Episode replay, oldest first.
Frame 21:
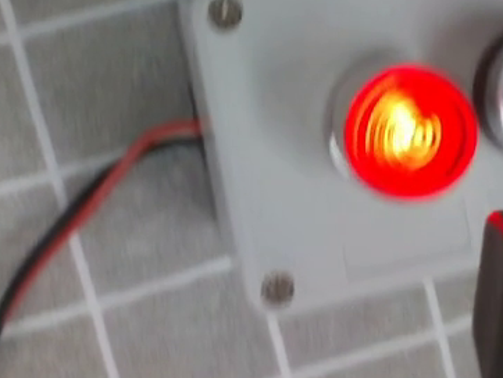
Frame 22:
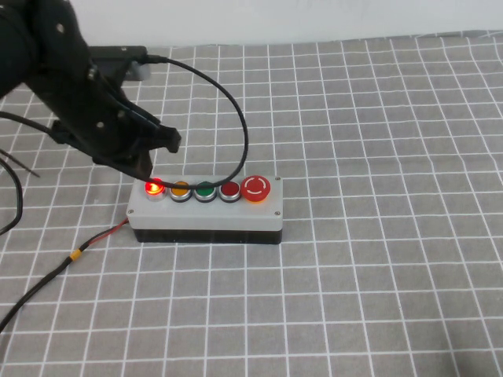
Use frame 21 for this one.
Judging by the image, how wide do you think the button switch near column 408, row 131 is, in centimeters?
2.5 cm.
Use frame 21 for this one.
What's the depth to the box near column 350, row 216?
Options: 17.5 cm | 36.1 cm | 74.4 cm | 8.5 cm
17.5 cm
